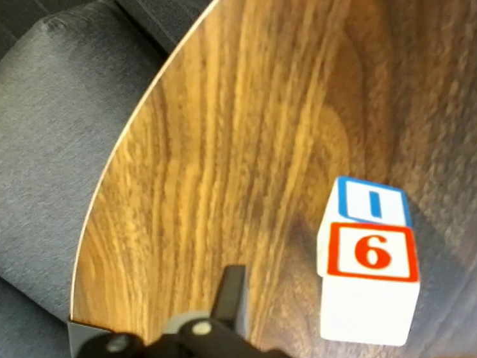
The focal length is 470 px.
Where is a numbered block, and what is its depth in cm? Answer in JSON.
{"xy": [370, 294], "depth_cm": 15.1}
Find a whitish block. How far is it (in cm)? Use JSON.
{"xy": [364, 201], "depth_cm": 18.1}
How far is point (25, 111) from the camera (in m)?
0.917
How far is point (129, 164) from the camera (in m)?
0.202
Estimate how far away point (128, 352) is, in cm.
10.4
